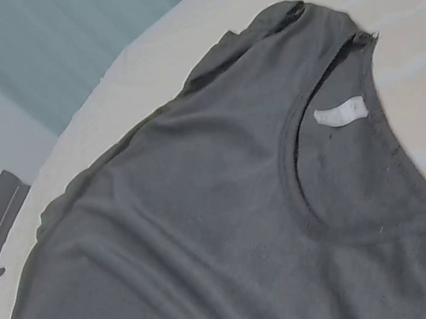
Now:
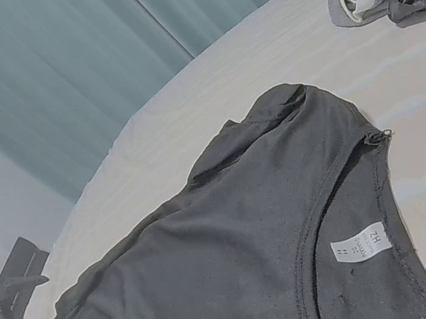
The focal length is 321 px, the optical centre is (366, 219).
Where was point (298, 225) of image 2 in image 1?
[286, 108]
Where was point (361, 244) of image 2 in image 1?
[341, 113]
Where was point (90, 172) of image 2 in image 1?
[79, 105]
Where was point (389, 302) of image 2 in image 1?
[359, 157]
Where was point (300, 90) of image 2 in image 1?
[299, 5]
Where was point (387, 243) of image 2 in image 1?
[364, 111]
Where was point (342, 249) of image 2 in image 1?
[324, 117]
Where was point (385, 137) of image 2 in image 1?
[373, 39]
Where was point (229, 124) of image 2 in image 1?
[229, 34]
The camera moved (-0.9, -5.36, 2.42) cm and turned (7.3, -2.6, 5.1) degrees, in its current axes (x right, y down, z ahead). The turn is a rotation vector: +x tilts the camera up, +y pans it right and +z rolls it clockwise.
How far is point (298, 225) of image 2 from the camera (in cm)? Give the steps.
In image 1: (286, 108)
Lens distortion: too large to triangulate
Depth ~ 22.2 cm
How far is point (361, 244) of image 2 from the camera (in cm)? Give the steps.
In image 1: (341, 113)
Lens distortion: small
Corrected for the turn = (341, 113) rotated by (-7.3, 2.6, -5.1) degrees = (349, 159)
Parallax in y = 159 - 244 = -85 px
Pixels from centre = 159 - 219 = -60 px
Depth = (focal length * move down - pixels from centre * move ahead) / parallax = (321 * (-5.36) - (-60) * 2.42) / (-85) = (-1720.56 - (-145.2)) / (-85) = -1575.36 / (-85) = 18.5 cm
